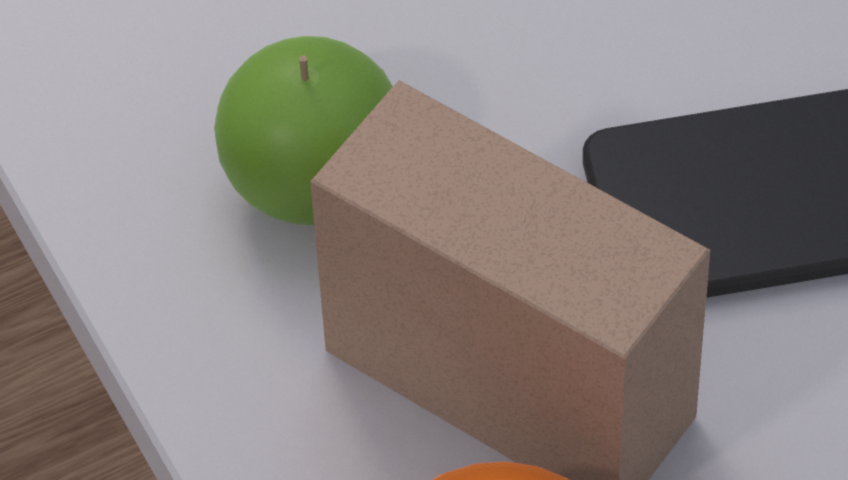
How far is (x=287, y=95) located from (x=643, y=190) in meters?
0.125

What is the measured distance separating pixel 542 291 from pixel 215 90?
0.680 feet

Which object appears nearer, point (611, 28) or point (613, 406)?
point (613, 406)

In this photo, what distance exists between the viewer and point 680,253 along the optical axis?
0.988 metres

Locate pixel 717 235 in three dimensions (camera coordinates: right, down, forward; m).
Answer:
(0.096, -0.001, 1.098)

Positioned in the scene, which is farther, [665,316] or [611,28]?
[611,28]

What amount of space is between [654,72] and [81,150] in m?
0.197

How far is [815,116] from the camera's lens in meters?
1.124

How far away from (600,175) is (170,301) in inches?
5.85

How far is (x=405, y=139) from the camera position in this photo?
3.326ft

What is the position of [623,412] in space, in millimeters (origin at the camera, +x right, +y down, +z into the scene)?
(59, 51, 994)

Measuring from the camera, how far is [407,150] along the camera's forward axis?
3.319 feet

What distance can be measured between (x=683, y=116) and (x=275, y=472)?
7.42 inches

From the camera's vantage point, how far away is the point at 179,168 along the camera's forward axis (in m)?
1.129

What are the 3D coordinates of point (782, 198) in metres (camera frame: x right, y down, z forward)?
(0.118, -0.014, 1.106)

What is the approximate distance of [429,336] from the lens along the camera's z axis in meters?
1.033

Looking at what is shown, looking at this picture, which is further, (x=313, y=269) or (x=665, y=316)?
(x=313, y=269)

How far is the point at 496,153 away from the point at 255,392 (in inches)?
4.99

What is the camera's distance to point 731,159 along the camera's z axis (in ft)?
3.659

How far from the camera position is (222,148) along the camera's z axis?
3.573 feet

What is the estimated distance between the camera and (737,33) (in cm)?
115.5
